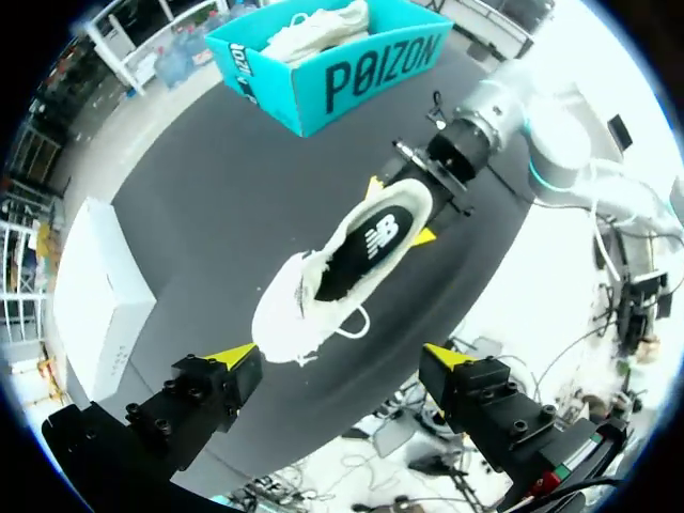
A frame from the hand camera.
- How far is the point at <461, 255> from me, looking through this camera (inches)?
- 13 in.
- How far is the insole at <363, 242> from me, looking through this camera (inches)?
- 12 in.
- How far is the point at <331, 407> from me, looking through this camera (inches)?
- 12 in.
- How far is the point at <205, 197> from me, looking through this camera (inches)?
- 13 in.
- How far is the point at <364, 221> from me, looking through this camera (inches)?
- 12 in.
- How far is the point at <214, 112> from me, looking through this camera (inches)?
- 13 in.
